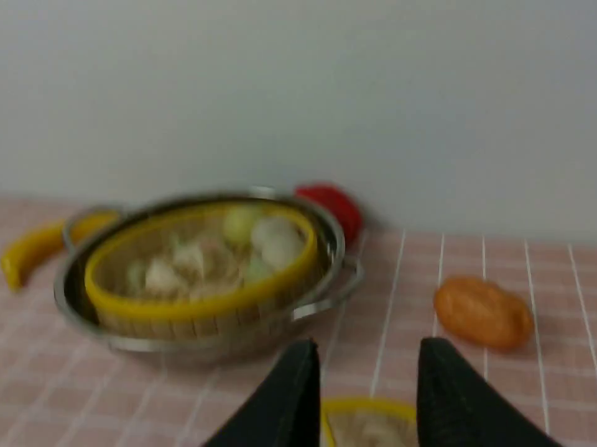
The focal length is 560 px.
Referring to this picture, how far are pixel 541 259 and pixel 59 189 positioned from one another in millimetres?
622

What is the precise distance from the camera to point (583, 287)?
535 millimetres

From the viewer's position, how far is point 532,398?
0.430 m

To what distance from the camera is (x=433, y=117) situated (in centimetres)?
56.9

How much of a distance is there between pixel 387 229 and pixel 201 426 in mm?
325

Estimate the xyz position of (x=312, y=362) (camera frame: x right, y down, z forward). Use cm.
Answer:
(0.3, 2.6, 10.3)

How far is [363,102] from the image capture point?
1.917ft

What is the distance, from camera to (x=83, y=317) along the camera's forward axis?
47.8 cm

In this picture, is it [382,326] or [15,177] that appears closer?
[382,326]

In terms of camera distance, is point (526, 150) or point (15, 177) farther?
point (15, 177)

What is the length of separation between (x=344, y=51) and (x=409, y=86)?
0.241ft

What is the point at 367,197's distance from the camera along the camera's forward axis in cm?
65.1

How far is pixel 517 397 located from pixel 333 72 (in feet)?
1.156

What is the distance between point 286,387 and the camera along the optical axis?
0.093 m

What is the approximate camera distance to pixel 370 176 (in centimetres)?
63.3

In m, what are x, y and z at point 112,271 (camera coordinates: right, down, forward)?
(-0.169, 0.044, 0.535)

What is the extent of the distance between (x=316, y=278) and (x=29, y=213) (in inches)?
19.09

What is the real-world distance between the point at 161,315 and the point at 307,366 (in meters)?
0.365

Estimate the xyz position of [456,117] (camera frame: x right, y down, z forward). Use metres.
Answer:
(0.160, -0.108, 0.561)

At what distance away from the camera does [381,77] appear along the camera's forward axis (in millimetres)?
564
